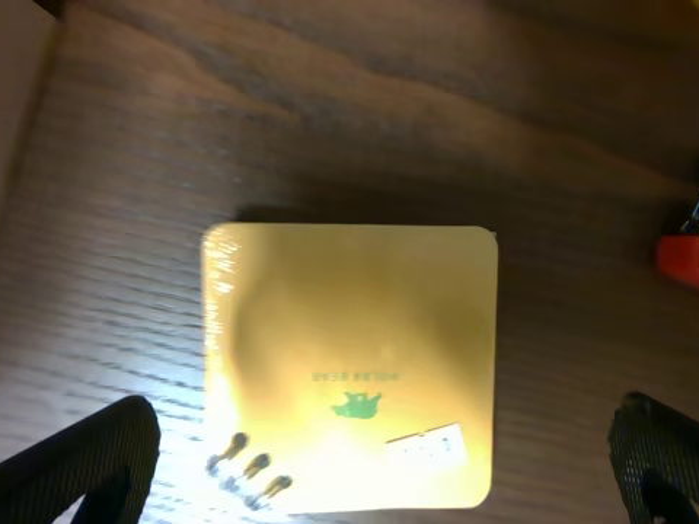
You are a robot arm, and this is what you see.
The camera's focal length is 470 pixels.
1. I need to know if the spot at pixel (140,446) is closer than 2 inches to the camera. Write 1 for yes and 0 for no.
0
2. Depth reading at the spot at pixel (377,139)? In inches, please. Round it. Leave out the unit.
5
3. Let me know the depth of the spot at pixel (302,472). In inches, please. Round it. Leave out the unit.
5
4. Please tell me the depth of the spot at pixel (242,418) as seen from the camera. In inches, please. Round it. Leave out the unit.
5
5. how far away is the spot at pixel (80,303) from the camera in this shot
In inches, please. Round it. Leave out the unit.
6
6. Say the depth of the spot at pixel (324,29). In inches, please. Round it. Leave out the unit.
5
7. how far away is the spot at pixel (570,95) from the camera in this shot
In inches, please. Round it. Leave out the unit.
5
8. Using depth, how far is the spot at pixel (242,418) from the spot at pixel (324,29)? In inches, please. Round it. Leave out the unit.
4
